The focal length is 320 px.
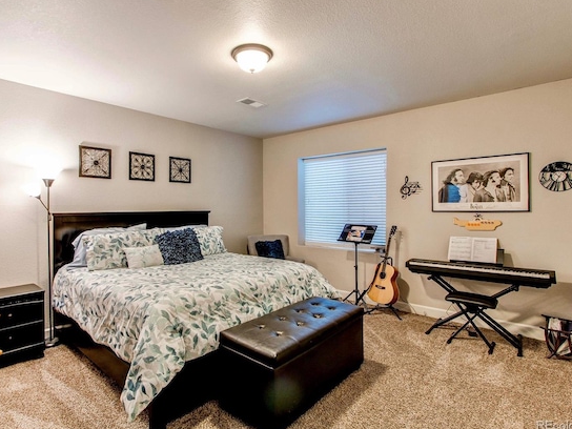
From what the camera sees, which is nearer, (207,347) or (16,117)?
(207,347)

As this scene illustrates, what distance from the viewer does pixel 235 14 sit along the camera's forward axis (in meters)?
2.01

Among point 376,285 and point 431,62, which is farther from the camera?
point 376,285

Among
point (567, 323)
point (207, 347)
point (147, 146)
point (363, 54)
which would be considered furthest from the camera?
point (147, 146)

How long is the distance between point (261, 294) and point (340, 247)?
2.59 m

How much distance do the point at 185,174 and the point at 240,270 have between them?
6.95ft

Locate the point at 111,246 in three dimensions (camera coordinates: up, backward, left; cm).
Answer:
(-32, -312, 172)

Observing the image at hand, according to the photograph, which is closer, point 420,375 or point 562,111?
point 420,375

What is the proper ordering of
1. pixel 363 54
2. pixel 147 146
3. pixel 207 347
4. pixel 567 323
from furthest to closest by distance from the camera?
pixel 147 146 → pixel 567 323 → pixel 363 54 → pixel 207 347

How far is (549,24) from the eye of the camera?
2.25 m

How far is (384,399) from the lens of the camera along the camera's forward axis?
2.31 metres

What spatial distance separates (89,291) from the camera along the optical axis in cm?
253

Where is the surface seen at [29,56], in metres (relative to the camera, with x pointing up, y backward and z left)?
(1.26, -2.46, 2.04)

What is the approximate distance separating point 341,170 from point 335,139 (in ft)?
1.59

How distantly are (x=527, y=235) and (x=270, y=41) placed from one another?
3.18 m

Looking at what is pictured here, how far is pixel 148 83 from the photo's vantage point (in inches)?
121

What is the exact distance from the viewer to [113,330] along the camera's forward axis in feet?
7.32

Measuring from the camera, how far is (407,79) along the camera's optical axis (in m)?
3.14

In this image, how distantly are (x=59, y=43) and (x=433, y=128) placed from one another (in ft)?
12.6

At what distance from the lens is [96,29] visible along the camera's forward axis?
2.12m

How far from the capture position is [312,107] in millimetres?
3953

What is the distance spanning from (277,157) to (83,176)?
2998 millimetres

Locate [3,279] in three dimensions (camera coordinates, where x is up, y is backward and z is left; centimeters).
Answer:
(-62, -296, 270)
